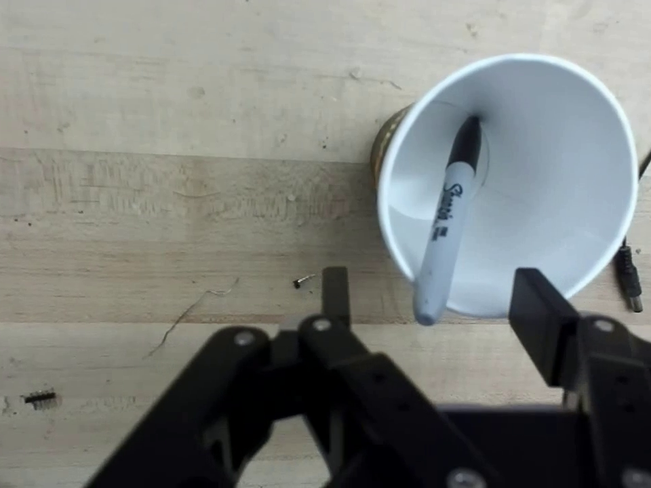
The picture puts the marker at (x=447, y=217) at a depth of 7 in.
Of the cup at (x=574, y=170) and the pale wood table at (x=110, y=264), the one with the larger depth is the pale wood table.
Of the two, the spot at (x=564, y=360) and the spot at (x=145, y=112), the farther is the spot at (x=145, y=112).
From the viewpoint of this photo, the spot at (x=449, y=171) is 8 in away.
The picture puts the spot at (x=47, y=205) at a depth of 10 in.
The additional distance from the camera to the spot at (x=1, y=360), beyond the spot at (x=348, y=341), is 6 in.
